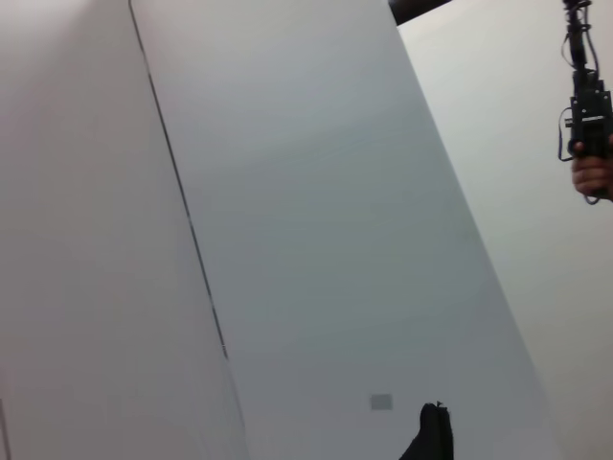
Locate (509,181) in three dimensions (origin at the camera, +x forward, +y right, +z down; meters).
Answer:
(1.855, 0.659, -0.162)

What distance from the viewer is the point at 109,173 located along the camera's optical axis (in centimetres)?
76.9

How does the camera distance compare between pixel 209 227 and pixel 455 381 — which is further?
pixel 209 227

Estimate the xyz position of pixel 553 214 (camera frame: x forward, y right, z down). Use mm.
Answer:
(1789, 768, -57)

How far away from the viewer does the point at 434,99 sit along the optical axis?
2067 mm

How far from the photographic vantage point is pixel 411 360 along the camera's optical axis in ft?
2.587

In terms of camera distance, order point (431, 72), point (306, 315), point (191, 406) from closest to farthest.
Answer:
1. point (191, 406)
2. point (306, 315)
3. point (431, 72)

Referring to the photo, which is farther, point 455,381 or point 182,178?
point 182,178

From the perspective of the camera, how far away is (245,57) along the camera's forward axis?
95.0 cm

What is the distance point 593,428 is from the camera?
1623 millimetres

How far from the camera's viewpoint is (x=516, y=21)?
6.439ft

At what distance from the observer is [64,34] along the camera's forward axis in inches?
31.22

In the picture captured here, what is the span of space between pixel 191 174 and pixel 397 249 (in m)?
0.355

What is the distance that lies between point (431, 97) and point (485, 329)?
137.2cm

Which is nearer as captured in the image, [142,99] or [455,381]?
[455,381]

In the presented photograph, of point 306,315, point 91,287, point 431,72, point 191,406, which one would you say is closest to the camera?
point 91,287

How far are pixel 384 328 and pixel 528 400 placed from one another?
0.199 m

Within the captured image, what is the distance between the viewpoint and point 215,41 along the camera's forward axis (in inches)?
38.25

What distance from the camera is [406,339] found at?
0.796 meters

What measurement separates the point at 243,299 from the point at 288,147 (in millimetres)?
243

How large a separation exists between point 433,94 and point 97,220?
60.52 inches

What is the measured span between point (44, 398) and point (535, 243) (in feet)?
5.168

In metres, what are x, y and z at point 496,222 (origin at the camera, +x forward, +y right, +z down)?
(1.836, 0.614, -0.031)
